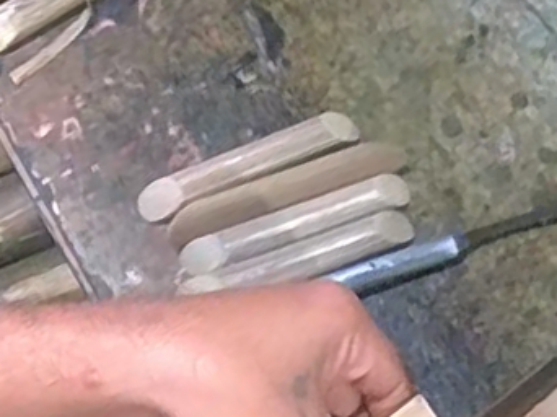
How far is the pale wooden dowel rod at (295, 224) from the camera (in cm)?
44.7
